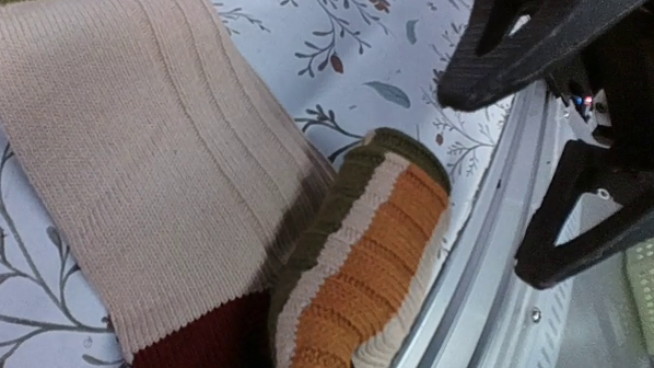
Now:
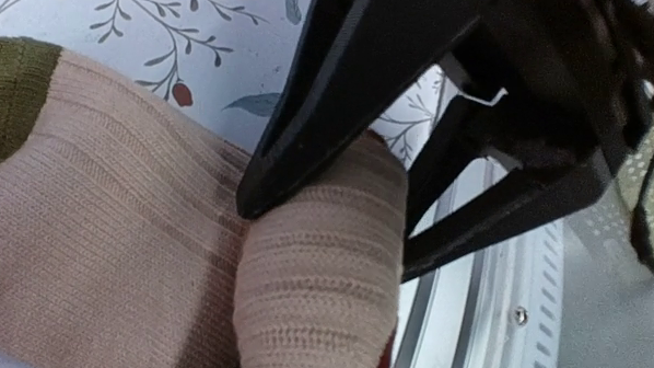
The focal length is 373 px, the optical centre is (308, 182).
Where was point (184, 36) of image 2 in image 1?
[339, 24]
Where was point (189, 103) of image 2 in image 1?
[341, 71]
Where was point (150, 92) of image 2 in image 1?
[319, 52]
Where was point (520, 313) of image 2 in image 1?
[535, 312]
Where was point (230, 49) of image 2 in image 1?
[369, 45]
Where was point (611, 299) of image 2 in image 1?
[602, 349]
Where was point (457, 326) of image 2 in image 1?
[490, 303]
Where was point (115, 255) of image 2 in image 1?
[288, 149]
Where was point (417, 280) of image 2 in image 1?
[468, 255]
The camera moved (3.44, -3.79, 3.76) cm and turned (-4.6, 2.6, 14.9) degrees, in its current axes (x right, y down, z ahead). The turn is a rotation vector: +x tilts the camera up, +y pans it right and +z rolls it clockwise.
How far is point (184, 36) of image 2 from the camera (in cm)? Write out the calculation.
In image 1: (339, 24)
Lens distortion: too large to triangulate
Depth ≈ 13.6 cm
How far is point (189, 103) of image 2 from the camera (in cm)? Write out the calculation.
In image 1: (341, 71)
Lens distortion: small
Without the rotation = (341, 71) rotated by (4.6, -2.6, -14.9) degrees = (291, 35)
Shift in x = 291 - 189 = 102 px
Pixels from centre = 291 - 308 = -17 px
Depth = (focal length × move right - pixels from centre × move ahead) / shift = (373 × 3.44 - (-17) × 3.76) / 102 = (1283.12 - (-63.92)) / 102 = 1347.04 / 102 = 13.2 cm
